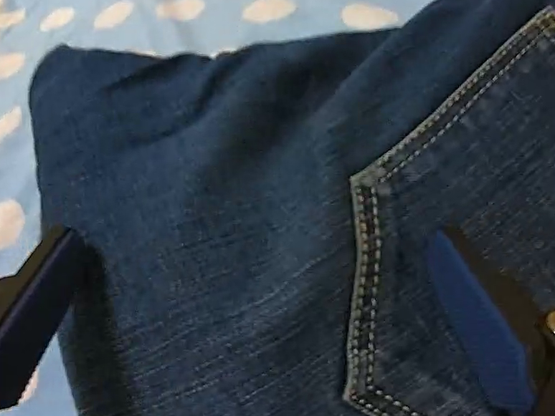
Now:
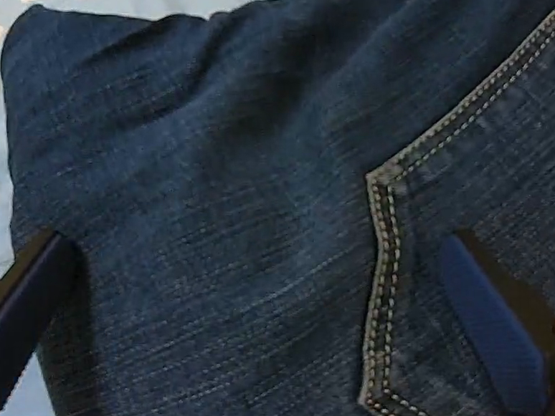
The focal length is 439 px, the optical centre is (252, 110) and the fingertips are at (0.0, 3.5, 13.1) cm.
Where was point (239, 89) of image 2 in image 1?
[239, 114]
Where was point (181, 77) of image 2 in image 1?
[187, 103]
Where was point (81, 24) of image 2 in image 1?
[101, 59]
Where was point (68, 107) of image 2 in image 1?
[86, 126]
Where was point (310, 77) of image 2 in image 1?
[305, 108]
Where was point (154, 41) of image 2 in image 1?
[166, 73]
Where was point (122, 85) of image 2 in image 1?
[136, 109]
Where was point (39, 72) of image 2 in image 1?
[63, 99]
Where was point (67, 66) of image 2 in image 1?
[87, 93]
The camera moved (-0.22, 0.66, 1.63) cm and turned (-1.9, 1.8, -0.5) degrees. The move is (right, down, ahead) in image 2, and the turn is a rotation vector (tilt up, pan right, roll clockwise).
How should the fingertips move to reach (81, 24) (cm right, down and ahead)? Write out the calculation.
In image 1: (101, 59)
Lens distortion: too large to triangulate
Estimated depth ≈ 16.2 cm
Right of the camera ≈ -6.8 cm
Down from the camera ≈ -3.4 cm
From the fingertips = (right, down, depth) − fingertips = (-6.8, -3.4, 16.2) − (0.0, 3.5, 13.1) = (-6.8, -6.9, 3.1) cm
Between the fingers? no
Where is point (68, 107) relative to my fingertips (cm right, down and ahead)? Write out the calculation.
In image 1: (86, 126)
Lens distortion: too large to triangulate
Estimated depth ≈ 14.0 cm
Right of the camera ≈ -6.3 cm
Down from the camera ≈ -0.1 cm
From the fingertips = (right, down, depth) − fingertips = (-6.3, -0.1, 14.0) − (0.0, 3.5, 13.1) = (-6.3, -3.6, 0.9) cm
Between the fingers? no
